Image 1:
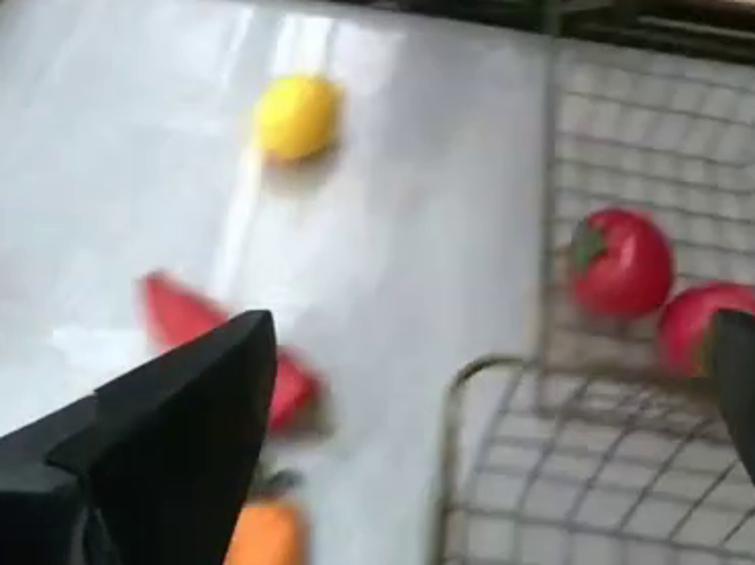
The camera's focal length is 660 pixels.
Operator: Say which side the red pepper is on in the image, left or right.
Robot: Left.
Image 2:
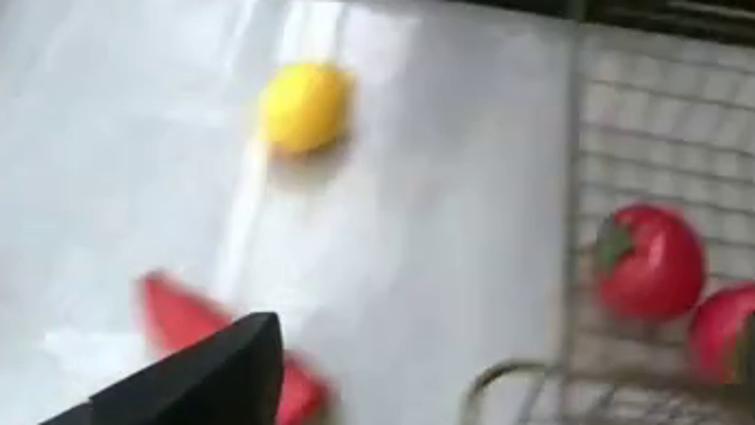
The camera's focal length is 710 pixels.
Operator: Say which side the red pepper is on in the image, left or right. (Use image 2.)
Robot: Left.
